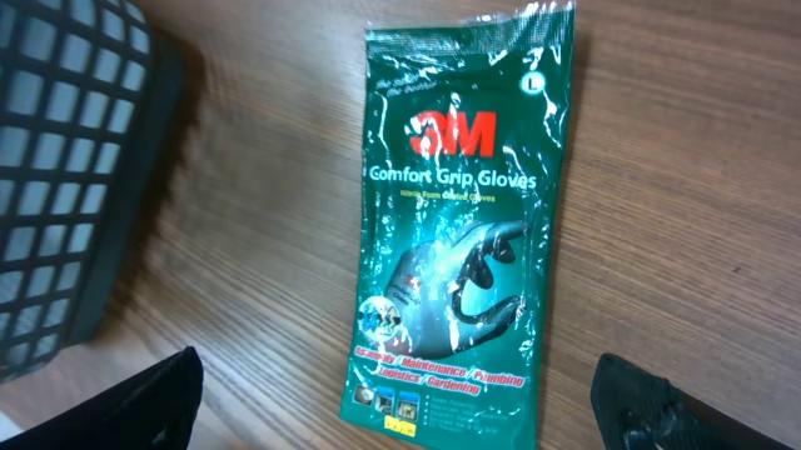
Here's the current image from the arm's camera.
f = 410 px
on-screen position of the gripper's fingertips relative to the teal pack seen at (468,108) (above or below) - Below
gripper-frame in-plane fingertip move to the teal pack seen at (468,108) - Right: 1.8 inches and up: 1.2 inches
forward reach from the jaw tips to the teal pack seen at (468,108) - 8.1 inches
